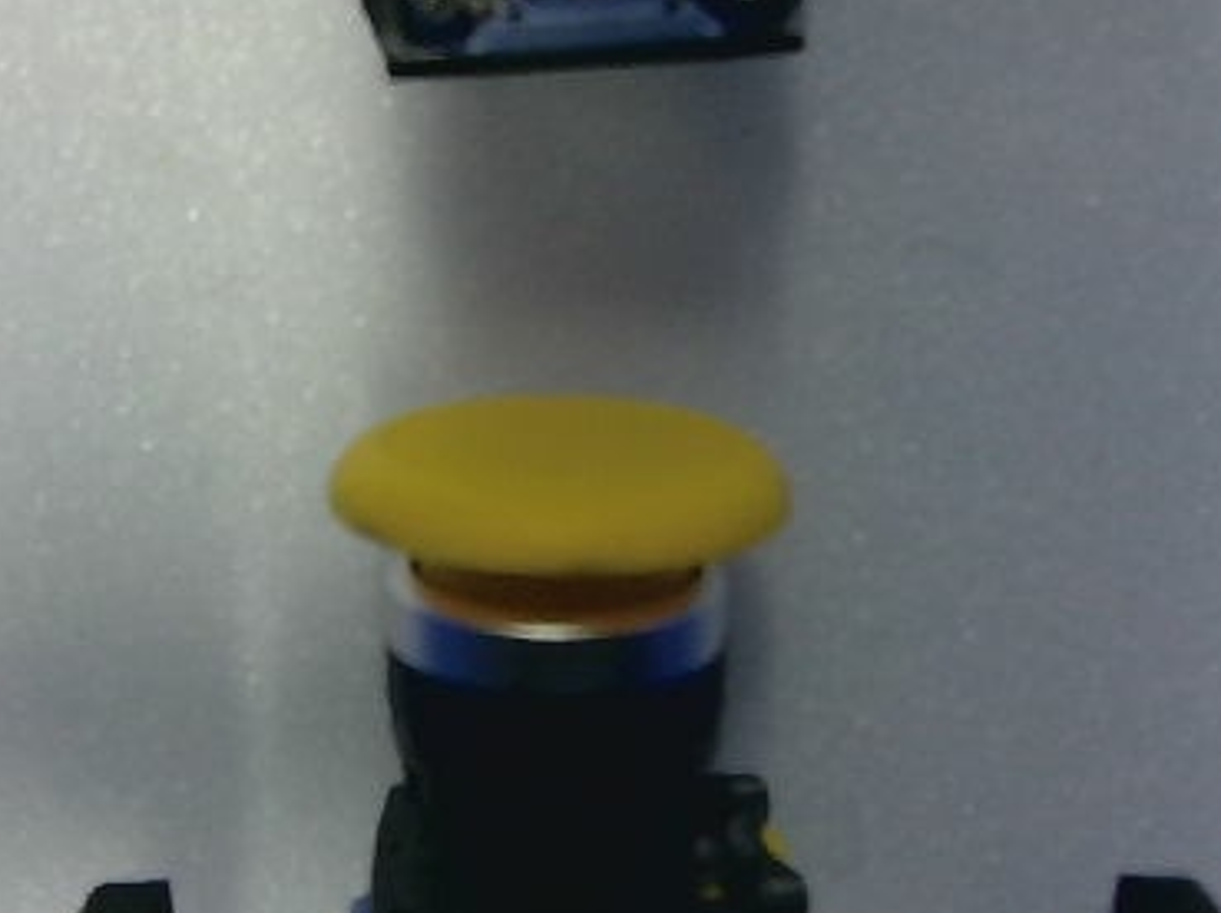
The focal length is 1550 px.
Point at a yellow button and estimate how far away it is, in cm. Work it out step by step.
Location: (534, 484)
Opposite edges: (332, 484), (785, 484)
Span in pixels = 785 - 332 = 453 px
Actual span ≈ 4.2 cm
Depth = focal length × actual span / span in pixels = 1550 × 4.2 / 453 = 14.4 cm
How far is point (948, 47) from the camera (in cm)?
14.7
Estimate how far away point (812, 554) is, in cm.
15.6
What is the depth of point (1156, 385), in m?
0.154
